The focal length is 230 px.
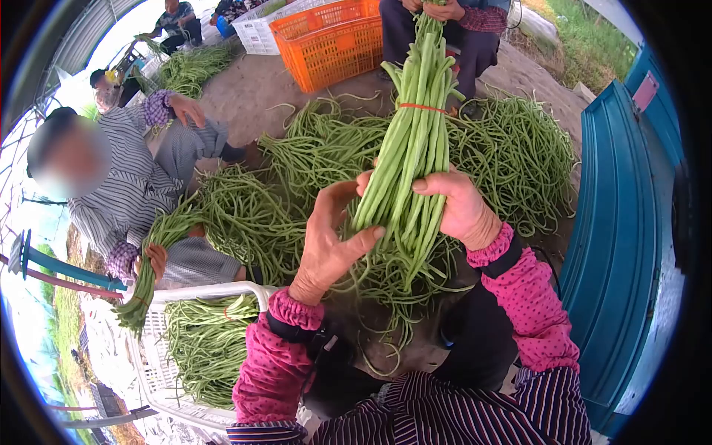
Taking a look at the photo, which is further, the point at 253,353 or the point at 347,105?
the point at 347,105

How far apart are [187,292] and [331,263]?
0.500 meters

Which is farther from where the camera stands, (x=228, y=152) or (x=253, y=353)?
(x=228, y=152)

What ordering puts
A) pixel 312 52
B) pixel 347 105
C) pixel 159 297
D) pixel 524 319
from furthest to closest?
pixel 347 105
pixel 312 52
pixel 159 297
pixel 524 319

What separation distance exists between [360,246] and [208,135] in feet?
2.470

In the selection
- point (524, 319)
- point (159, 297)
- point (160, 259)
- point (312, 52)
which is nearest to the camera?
point (524, 319)

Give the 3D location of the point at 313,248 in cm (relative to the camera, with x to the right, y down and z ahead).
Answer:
(-3.2, 3.6, 25.4)

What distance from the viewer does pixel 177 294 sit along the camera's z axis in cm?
50.6

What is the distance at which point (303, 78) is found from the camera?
90.2 cm

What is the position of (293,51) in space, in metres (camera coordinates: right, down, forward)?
(-0.206, -0.694, 0.757)

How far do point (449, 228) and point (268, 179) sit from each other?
781mm

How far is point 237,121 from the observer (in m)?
1.087

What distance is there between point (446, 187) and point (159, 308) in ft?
2.991

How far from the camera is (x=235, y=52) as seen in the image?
1384 millimetres

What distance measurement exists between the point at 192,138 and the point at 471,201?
0.819 metres

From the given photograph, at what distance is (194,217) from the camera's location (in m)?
0.576

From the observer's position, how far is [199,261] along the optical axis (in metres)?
0.536

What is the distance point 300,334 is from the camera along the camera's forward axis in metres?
0.254

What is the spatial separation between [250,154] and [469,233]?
927mm

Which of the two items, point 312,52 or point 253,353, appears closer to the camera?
point 253,353

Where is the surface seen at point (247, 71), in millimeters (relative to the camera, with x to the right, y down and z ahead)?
(-634, -976, 1202)

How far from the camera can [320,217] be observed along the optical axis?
0.254 meters

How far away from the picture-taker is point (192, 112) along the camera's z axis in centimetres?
52.1
